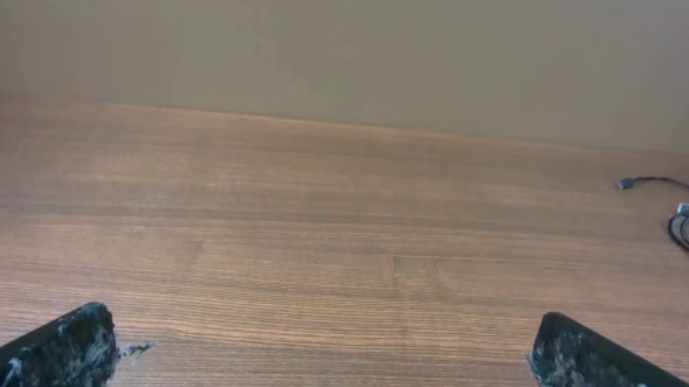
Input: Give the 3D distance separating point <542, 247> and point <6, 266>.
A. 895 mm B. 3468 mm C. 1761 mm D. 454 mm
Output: D.
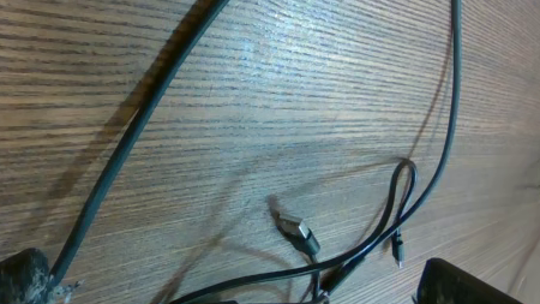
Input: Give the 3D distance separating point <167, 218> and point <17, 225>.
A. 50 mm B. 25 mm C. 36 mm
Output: A.
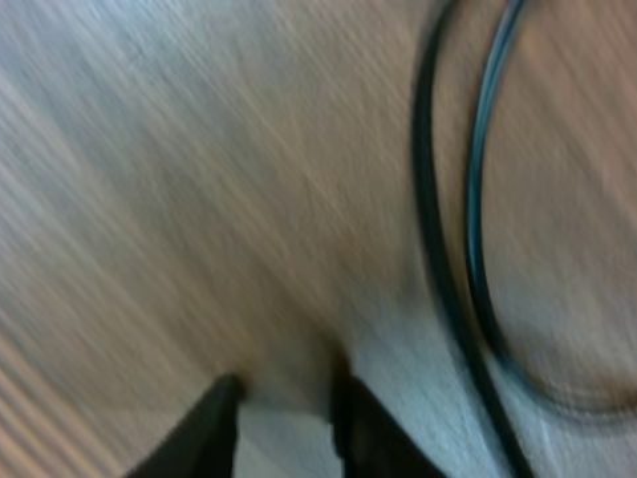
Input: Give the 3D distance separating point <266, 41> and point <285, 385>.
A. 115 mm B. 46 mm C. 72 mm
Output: C.
